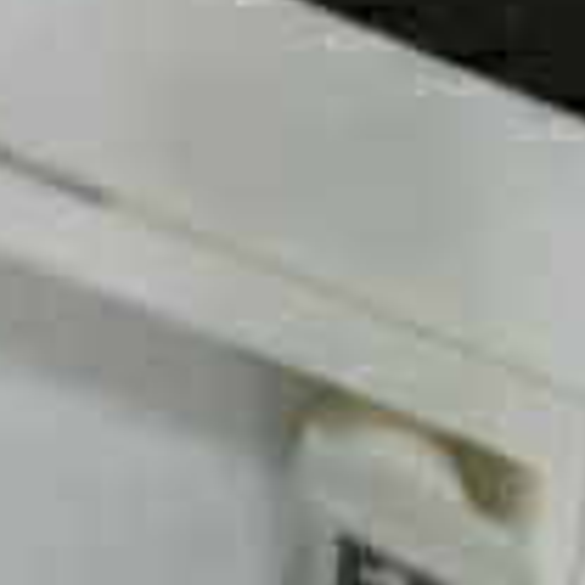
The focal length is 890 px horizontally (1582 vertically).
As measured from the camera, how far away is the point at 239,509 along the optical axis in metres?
0.153

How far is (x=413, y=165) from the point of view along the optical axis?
0.395 feet

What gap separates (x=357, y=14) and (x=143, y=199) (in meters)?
0.043

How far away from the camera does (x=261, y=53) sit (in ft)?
0.397

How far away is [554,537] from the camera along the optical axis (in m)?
0.122

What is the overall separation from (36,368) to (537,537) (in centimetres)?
8.4

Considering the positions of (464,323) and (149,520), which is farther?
(149,520)

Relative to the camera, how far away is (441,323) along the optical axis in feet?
0.399

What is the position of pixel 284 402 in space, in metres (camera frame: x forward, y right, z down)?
(0.151, -0.001, 0.010)

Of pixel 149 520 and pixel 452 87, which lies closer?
pixel 452 87

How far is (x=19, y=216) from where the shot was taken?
0.126 metres

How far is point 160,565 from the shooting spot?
0.507 ft

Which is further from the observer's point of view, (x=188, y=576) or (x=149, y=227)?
(x=188, y=576)

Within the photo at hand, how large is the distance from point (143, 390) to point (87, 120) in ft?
0.120

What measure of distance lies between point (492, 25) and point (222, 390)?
0.186 ft

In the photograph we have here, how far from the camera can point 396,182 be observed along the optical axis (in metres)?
0.121

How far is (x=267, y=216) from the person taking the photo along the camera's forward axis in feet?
0.402

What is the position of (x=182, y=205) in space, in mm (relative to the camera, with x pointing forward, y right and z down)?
(124, -15, -7)

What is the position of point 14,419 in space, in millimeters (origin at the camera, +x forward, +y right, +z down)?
(155, -47, 12)

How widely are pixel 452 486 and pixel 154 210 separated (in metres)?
0.047
